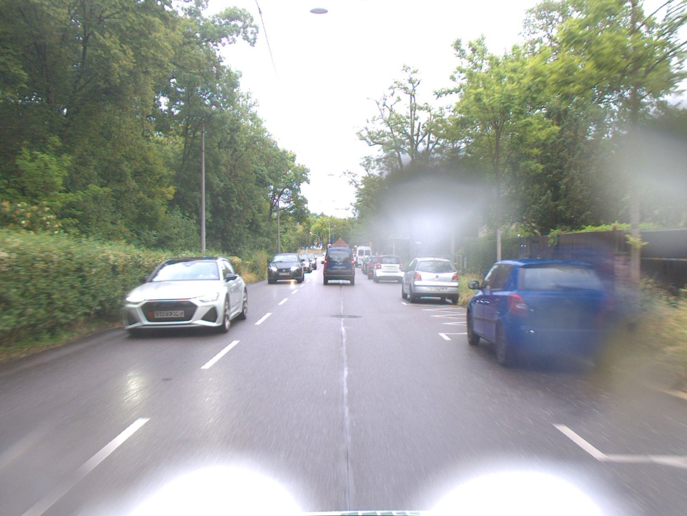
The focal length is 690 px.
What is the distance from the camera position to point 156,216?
45.5 m

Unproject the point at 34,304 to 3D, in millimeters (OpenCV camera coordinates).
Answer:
(-5012, 712, 11395)

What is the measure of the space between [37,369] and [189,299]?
4184 millimetres

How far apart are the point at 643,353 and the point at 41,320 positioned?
952 cm

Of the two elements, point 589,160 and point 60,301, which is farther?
point 589,160

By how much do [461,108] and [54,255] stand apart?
1339 centimetres

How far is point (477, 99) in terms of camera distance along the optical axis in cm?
1980

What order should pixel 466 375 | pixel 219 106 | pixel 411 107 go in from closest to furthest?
pixel 466 375
pixel 411 107
pixel 219 106

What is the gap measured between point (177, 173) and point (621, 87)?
158 feet

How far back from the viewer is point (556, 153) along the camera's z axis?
2973 cm

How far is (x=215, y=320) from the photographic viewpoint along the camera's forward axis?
13.9 meters

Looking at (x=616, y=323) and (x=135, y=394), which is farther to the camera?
(x=616, y=323)

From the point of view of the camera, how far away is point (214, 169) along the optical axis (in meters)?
60.2

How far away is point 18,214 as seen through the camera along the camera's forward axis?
23.2 metres

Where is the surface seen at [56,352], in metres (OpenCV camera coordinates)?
(-4.68, 1.47, 11.40)

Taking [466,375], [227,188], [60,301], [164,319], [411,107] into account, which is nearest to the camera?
[466,375]

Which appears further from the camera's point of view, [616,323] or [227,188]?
[227,188]

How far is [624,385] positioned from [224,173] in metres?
62.2

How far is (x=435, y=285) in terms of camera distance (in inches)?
885

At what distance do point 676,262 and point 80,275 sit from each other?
14.5 m

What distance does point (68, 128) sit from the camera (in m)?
29.5

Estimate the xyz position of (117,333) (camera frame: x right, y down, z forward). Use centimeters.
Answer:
(-454, 145, 1401)

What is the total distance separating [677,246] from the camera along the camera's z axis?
58.9ft
